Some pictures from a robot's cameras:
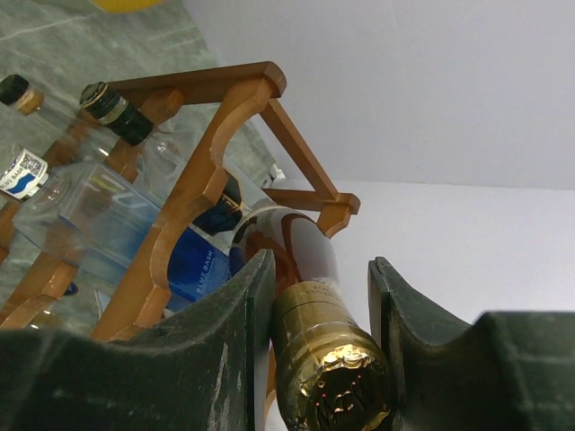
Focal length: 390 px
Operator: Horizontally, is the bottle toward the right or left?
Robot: left
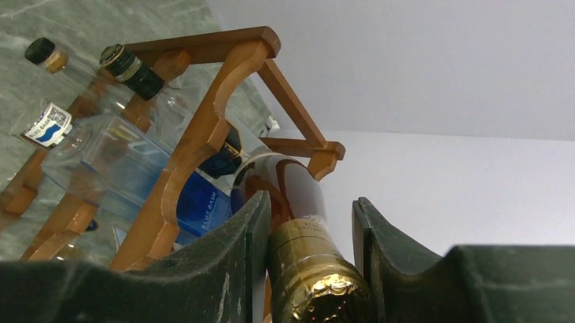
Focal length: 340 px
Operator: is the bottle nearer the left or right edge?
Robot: left
